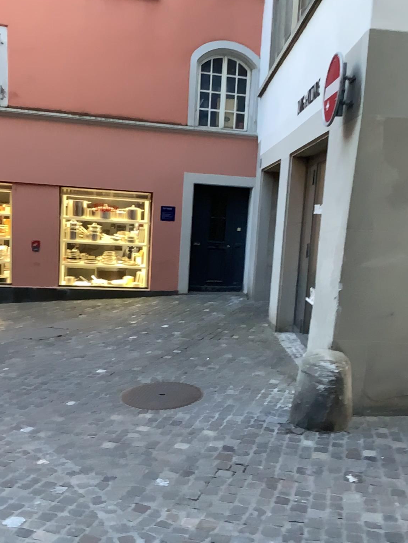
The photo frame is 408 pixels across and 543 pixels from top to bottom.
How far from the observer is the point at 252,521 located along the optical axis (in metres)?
2.83

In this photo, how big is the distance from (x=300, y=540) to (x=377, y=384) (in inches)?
77.7

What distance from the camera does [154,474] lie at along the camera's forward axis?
3.37 meters

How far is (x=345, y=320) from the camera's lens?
4.33m

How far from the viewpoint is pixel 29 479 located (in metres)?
3.25

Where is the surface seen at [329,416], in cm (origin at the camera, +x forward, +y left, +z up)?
(411, -92, -106)

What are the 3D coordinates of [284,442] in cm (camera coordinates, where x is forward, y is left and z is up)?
(388, -56, -118)

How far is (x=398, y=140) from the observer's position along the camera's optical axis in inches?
168

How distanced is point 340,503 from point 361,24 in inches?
134

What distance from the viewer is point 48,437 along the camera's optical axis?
3916 mm

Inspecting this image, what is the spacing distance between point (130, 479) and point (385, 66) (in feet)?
11.1

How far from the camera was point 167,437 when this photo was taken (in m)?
3.96

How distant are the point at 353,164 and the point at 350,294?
98 centimetres

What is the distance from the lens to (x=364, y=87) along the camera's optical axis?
4239mm

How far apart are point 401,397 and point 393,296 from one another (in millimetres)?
798

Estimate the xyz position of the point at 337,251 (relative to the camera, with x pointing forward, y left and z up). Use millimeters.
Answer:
(4290, -1015, 148)

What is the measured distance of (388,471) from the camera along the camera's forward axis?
11.3ft
